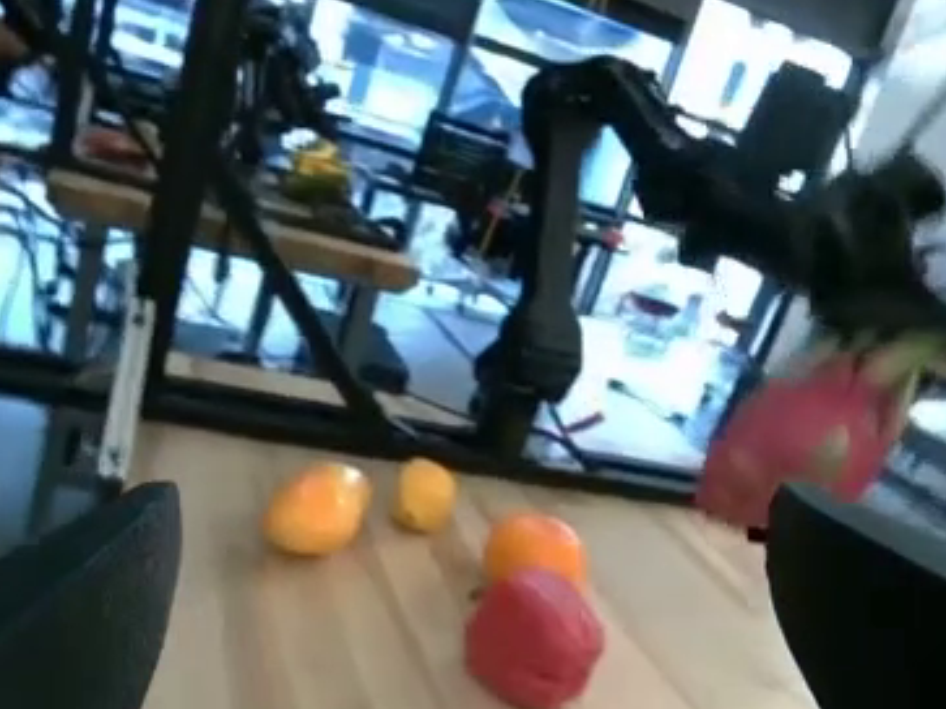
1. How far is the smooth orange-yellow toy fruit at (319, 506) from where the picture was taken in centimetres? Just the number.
60.7
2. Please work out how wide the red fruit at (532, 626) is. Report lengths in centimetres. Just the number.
8.0
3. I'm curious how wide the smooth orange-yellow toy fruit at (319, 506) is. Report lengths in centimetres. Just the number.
6.7
